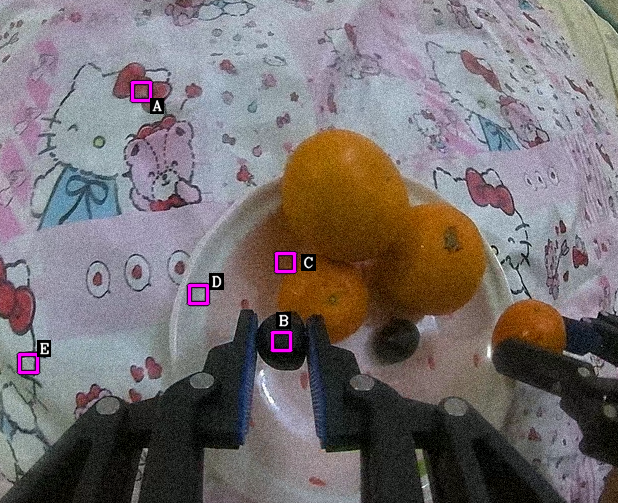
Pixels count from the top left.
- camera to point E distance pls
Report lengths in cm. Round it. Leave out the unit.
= 10
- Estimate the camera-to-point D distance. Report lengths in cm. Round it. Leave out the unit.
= 14
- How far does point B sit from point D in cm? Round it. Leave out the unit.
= 5
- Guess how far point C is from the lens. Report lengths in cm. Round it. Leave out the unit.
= 16
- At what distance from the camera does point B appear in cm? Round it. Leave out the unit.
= 11
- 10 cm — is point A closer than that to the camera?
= No.
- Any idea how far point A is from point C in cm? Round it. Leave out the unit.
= 15
